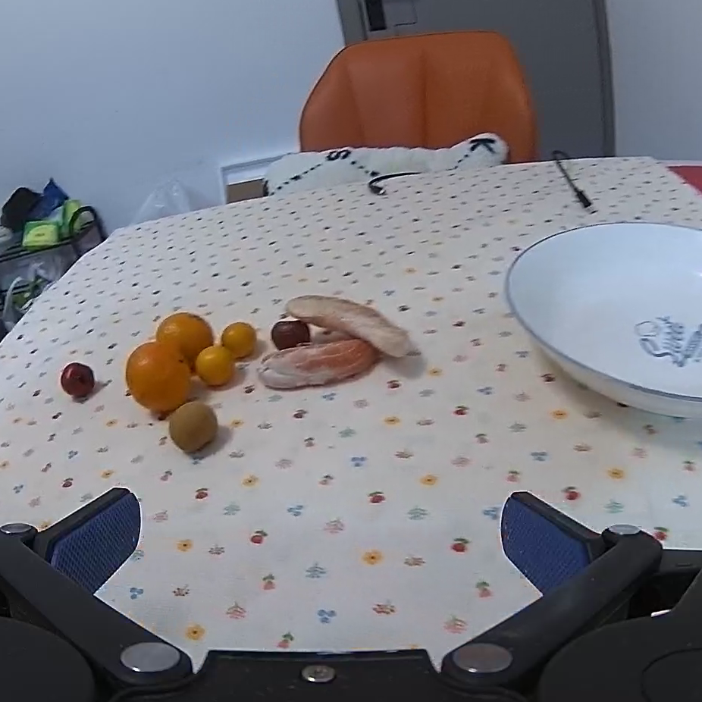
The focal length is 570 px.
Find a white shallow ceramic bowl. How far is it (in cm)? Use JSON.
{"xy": [665, 319], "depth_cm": 31.2}
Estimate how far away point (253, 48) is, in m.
1.627
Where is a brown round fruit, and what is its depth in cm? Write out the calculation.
Position in the image: (194, 425)
Edge pixels: (172, 440), (213, 411)
Size in pixels = sqrt((213 - 172)**2 + (440 - 411)**2) = 50 px
Actual size ~ 2.8 cm
Distance from the camera = focal length * actual size / size in pixels = 570 * 2.8 / 50 = 31.9 cm
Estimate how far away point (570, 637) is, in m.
0.060
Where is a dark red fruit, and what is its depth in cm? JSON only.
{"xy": [76, 377], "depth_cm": 36.7}
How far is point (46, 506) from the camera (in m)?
0.289
